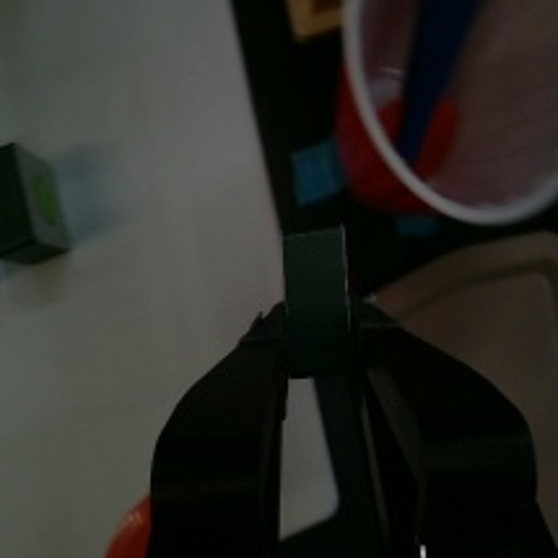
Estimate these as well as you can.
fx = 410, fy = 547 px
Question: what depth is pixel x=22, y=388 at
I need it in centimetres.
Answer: about 22.0cm

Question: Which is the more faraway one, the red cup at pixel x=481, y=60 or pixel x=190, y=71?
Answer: pixel x=190, y=71

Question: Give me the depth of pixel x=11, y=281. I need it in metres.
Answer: about 0.221m

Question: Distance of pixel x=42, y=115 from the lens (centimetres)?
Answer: about 22.5cm

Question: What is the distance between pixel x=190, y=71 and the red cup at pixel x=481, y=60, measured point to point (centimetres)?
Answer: about 15.2cm

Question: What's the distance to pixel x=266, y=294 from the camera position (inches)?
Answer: about 9.1in

